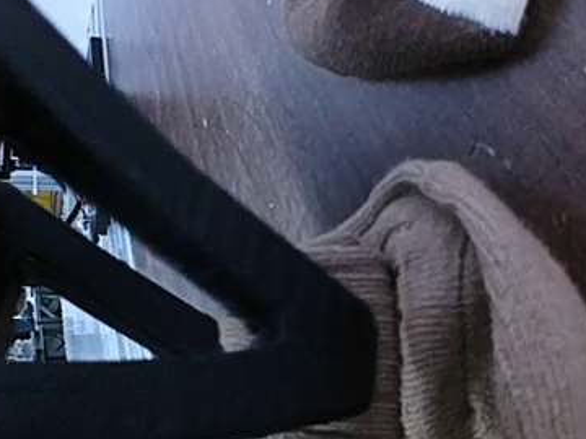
**distance from camera to pixel (371, 204) in centimetres? Number only.**
9.7

**Give me the direct distance from pixel (176, 75) to pixel (371, 204). I need it in centimetres. Number only.**
15.8

**Is it pixel (176, 75) or pixel (432, 182) that's closer to the camera?**
pixel (432, 182)

**Depth-wise, which is further back, pixel (318, 122) or pixel (419, 280)?**
pixel (318, 122)

**Measure pixel (524, 404) to pixel (432, 182), straight line. I need it in centimetres. Number only.**
3.6

